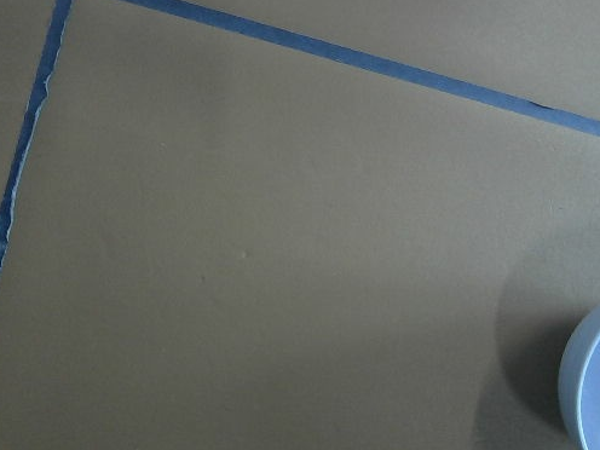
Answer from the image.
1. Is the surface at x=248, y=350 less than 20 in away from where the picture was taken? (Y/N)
Y
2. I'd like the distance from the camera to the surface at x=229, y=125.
The surface at x=229, y=125 sits 13.5 in from the camera.
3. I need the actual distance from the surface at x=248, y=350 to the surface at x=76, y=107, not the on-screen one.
The direct distance between the surface at x=248, y=350 and the surface at x=76, y=107 works out to 7.0 in.
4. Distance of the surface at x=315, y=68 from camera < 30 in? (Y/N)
Y
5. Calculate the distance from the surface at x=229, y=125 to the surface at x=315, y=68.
A string stretched from the surface at x=229, y=125 to the surface at x=315, y=68 would measure 2.5 in.
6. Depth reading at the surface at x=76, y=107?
Relative to the camera, the surface at x=76, y=107 sits at a depth of 13.2 in.
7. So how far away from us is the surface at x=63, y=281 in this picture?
From the lens, the surface at x=63, y=281 is about 13.3 in away.
